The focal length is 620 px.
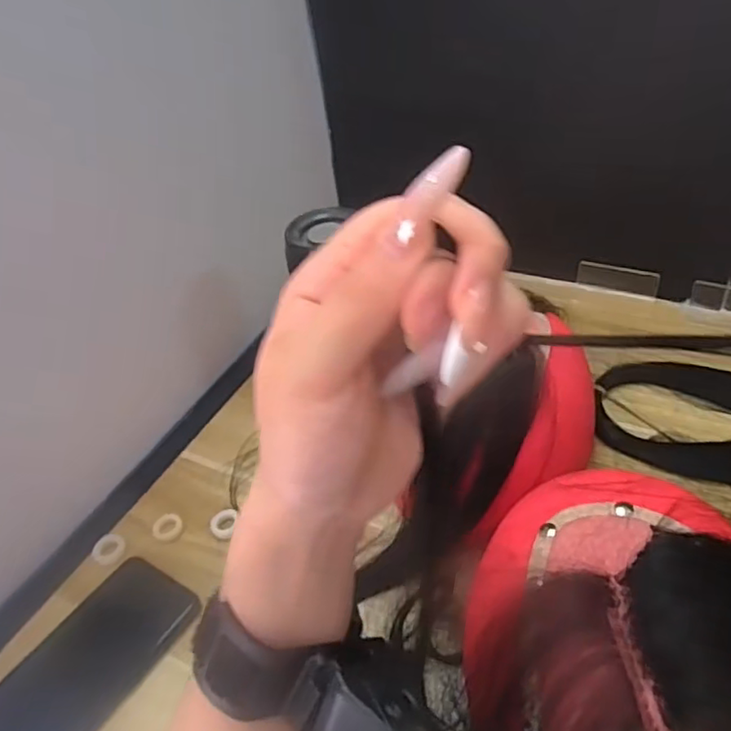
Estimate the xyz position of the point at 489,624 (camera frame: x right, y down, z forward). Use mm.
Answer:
(65, 136, 318)

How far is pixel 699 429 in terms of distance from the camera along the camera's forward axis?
19.15 inches

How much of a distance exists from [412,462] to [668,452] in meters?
0.35

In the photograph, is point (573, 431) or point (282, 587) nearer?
point (282, 587)

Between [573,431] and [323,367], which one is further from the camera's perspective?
[573,431]

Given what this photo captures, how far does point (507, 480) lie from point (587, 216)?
359 millimetres

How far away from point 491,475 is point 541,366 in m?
0.08

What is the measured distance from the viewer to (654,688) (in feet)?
0.86

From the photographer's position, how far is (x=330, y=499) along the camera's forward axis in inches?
7.78

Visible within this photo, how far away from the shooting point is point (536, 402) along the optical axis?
0.40 m

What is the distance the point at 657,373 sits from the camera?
56.1cm

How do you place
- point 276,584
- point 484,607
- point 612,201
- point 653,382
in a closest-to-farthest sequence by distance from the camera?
point 276,584
point 484,607
point 653,382
point 612,201

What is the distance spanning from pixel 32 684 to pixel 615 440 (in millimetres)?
459

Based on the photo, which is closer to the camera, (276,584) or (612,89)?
(276,584)

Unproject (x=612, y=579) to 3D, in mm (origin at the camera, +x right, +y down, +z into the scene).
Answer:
(118, 103, 288)

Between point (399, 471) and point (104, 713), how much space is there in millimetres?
305

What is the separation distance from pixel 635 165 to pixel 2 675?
2.229ft

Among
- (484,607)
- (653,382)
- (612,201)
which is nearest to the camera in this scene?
(484,607)

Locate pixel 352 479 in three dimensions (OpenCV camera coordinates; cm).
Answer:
(-0.4, 3.6, 19.5)

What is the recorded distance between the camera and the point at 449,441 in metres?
0.40

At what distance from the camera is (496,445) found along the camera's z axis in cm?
40.3

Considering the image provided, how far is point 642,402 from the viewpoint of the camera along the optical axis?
528 millimetres

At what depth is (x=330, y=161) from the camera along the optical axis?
0.69 m
